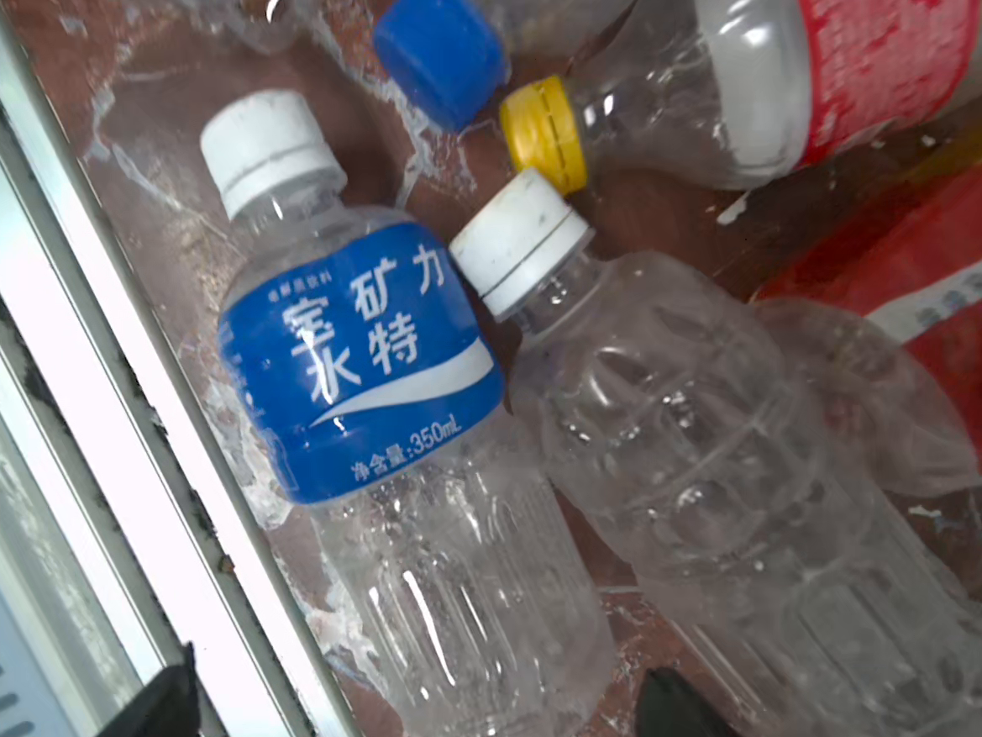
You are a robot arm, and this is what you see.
gripper-frame offset to the white cap located at <523, 236> (cm; use signs: + is left and down and forward): (-3, -5, +7)
lateral move to align with the yellow cap located at <534, 114> (cm; count left as positive): -3
forward gap from the fingertips along the tool axis to the yellow cap located at <534, 114> (cm): 10
